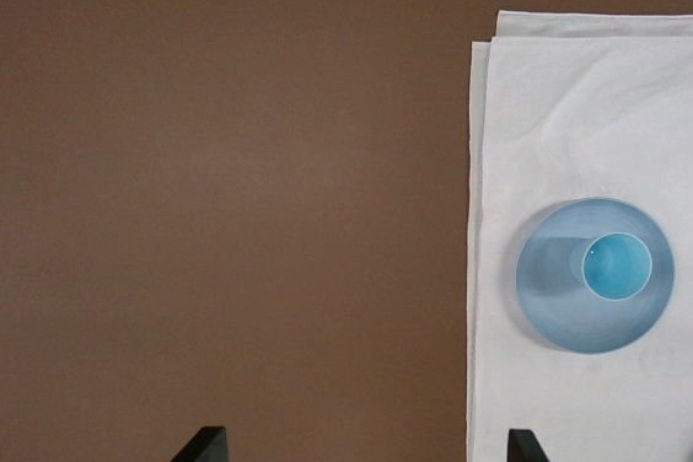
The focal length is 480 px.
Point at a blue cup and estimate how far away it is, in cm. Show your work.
Pixel: (612, 264)
Endpoints: (575, 276), (650, 258)
Size in pixels = √((650 − 575)² + (276 − 258)²) = 77 px
Real size ≈ 8.9 cm
Depth = focal length × real size ÷ size in pixels = 480 × 8.9 ÷ 77 = 55.5 cm
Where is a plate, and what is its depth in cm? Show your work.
Pixel: (583, 323)
Endpoints: (538, 332), (651, 219)
Size in pixels = √((651 − 538)² + (332 − 219)²) = 160 px
Real size ≈ 19.9 cm
Depth = focal length × real size ÷ size in pixels = 480 × 19.9 ÷ 160 = 59.7 cm
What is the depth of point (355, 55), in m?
0.594
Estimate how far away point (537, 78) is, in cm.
58.4
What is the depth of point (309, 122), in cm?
60.9
